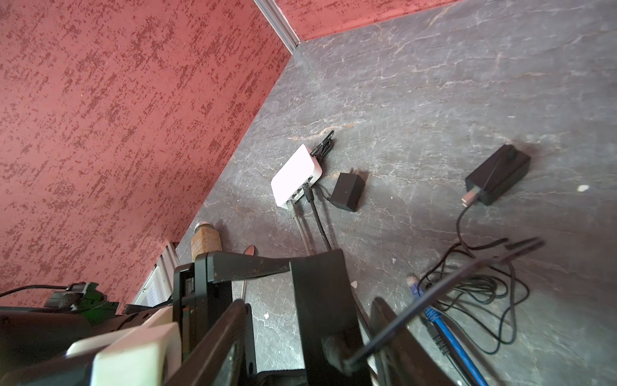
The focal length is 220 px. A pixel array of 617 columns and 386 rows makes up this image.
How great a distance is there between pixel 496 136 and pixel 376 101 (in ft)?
0.63

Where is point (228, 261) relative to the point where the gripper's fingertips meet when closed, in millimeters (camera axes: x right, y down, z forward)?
(-54, -1, 61)

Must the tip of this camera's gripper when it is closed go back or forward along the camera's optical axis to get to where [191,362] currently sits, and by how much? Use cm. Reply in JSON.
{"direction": "back", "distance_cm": 3.3}

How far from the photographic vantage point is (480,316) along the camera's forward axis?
206 mm

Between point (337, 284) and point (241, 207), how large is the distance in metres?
0.44

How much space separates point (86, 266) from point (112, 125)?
0.35m

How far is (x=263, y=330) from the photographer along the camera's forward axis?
1.121 ft

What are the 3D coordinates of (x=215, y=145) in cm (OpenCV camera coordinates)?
(-28.0, -12.3, 68.4)

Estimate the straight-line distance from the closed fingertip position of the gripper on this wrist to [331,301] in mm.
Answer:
16

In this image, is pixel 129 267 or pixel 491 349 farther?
pixel 129 267

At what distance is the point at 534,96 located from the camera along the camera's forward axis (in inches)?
9.92

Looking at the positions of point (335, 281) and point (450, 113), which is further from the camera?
point (450, 113)

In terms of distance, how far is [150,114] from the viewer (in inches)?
22.08

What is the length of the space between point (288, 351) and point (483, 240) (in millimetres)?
276

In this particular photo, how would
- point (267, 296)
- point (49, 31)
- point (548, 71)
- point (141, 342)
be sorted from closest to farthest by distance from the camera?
point (141, 342)
point (548, 71)
point (267, 296)
point (49, 31)

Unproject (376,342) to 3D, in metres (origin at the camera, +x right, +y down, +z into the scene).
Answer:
(0.026, 0.052, 0.078)

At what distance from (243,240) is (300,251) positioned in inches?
6.28

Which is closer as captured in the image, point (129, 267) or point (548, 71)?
point (548, 71)

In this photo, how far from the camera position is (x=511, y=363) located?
18.3 cm

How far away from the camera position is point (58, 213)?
503mm

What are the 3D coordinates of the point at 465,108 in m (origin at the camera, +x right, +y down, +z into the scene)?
(0.219, -0.100, 0.294)

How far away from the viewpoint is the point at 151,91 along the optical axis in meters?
0.55

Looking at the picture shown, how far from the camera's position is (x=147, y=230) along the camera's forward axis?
0.63 meters

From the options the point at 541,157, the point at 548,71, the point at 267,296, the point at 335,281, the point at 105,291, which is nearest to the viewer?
the point at 335,281

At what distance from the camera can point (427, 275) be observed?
0.793 ft

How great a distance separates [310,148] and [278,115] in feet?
0.63

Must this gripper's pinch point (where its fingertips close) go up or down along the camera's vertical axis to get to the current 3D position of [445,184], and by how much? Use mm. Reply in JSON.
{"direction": "up", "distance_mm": 54}
